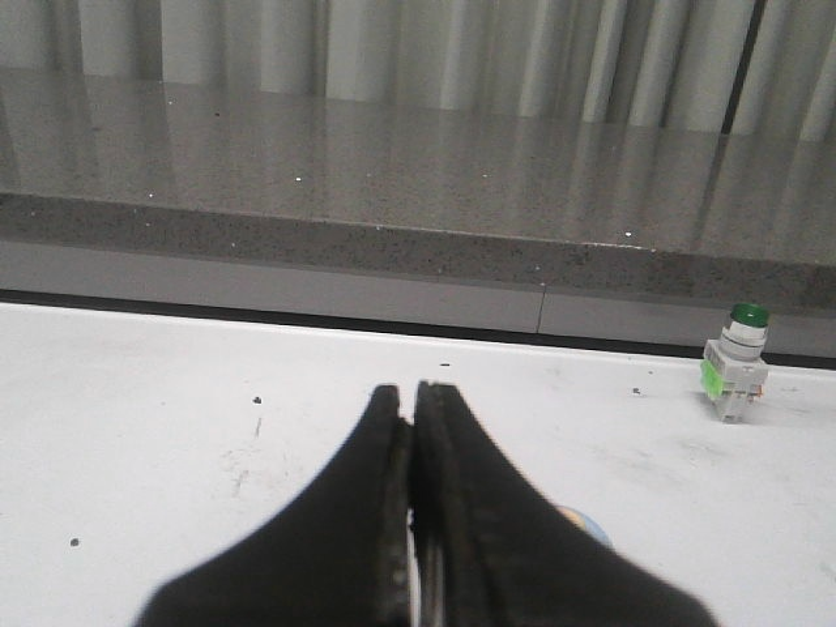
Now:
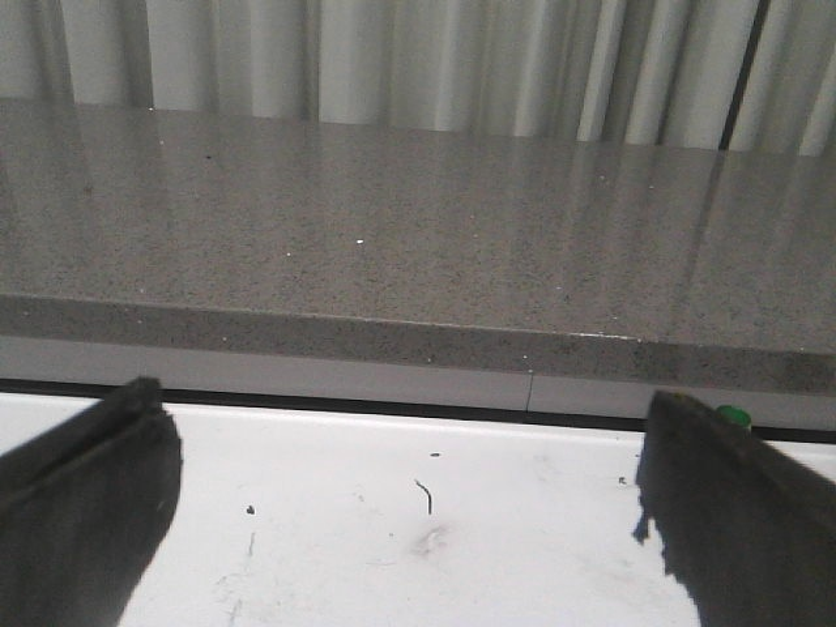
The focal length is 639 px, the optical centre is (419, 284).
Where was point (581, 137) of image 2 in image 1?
[586, 119]
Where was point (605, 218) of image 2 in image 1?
[613, 171]
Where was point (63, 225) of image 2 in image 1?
[71, 150]
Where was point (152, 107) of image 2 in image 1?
[161, 80]
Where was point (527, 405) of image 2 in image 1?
[537, 327]
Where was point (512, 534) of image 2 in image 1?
[526, 428]
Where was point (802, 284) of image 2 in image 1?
[813, 220]
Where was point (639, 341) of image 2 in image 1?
[653, 251]
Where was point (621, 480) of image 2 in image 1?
[635, 390]
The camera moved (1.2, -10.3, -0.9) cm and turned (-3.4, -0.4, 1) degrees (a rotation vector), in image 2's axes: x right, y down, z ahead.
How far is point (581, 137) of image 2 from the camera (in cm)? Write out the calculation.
In image 1: (586, 119)
Lens distortion: small
Corrected for the turn = (586, 119) rotated by (3.4, 0.4, -1) degrees = (590, 75)
Shift in y = 75 - 137 = -62 px
Pixels from centre = 75 - 284 = -209 px
Depth = (focal length * move down - pixels from centre * move ahead) / shift = (639 * (-10.3) - (-209) * (-0.9)) / (-62) = (-6581.7 - 188.1) / (-62) = -6769.8 / (-62) = 109.2 cm
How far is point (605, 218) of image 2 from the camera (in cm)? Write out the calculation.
In image 1: (613, 171)
Lens distortion: small
Corrected for the turn = (613, 171) rotated by (3.4, 0.4, -1) degrees = (618, 128)
Shift in y = 128 - 218 = -90 px
Pixels from centre = 128 - 284 = -156 px
Depth = (focal length * move down - pixels from centre * move ahead) / shift = (639 * (-10.3) - (-156) * (-0.9)) / (-90) = (-6581.7 - 140.4) / (-90) = -6722.1 / (-90) = 74.7 cm
